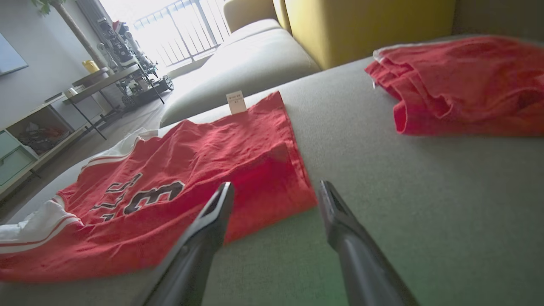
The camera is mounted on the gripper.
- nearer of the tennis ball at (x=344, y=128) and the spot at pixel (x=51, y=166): No tennis ball visible
